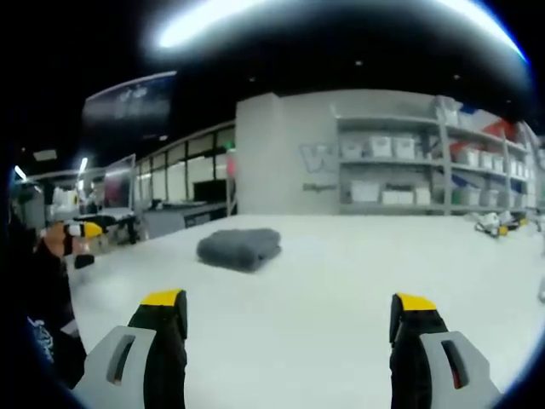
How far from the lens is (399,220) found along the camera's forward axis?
0.851 meters

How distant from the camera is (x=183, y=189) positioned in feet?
13.843

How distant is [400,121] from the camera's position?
69.09 inches

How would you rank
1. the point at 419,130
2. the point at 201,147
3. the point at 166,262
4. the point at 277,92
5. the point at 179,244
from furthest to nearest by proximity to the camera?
the point at 201,147, the point at 277,92, the point at 419,130, the point at 179,244, the point at 166,262

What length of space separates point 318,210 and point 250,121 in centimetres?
190.7

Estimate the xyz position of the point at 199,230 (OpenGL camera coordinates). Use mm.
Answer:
(-420, -86, -818)

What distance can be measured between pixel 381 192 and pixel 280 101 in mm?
2249

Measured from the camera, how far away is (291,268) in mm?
401

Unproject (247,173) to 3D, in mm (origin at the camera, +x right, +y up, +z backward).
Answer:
(-625, 663, -2920)

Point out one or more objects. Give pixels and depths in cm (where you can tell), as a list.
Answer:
- towel [239,248]: 39.6 cm
- dark sleeve [34,307]

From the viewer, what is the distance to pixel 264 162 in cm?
285.0

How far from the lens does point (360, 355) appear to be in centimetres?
14.2

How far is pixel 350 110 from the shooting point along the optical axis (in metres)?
2.423

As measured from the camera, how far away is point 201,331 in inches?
7.42

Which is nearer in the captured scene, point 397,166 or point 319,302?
point 319,302

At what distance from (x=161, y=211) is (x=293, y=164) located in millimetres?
2181

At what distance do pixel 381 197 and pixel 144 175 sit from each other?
22.078 ft

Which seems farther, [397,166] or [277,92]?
[277,92]
